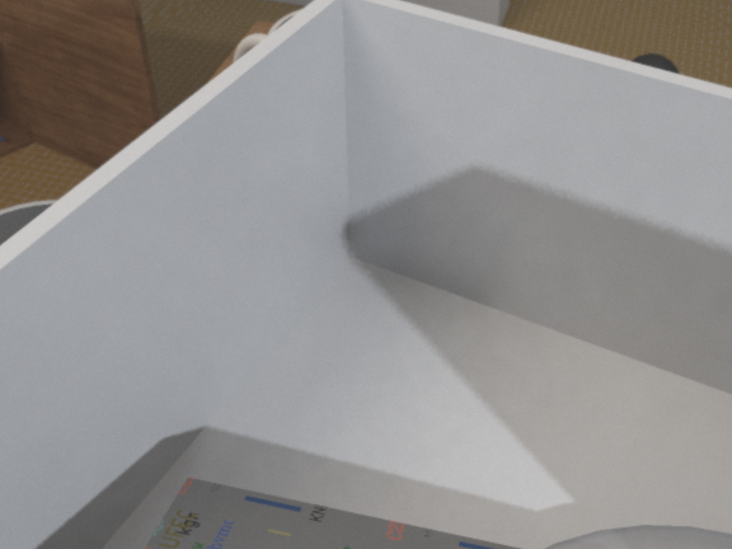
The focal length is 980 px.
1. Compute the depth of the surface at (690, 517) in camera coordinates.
Around 443 mm.
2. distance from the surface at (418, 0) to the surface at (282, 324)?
Somewhere around 2010 mm.
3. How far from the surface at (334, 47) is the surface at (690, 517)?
The distance is about 279 mm.
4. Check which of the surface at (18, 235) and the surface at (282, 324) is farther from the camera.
The surface at (282, 324) is farther.
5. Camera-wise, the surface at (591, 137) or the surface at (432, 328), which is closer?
That's the surface at (591, 137).
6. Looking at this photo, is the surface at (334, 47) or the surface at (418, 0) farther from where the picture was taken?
The farther one is the surface at (418, 0).
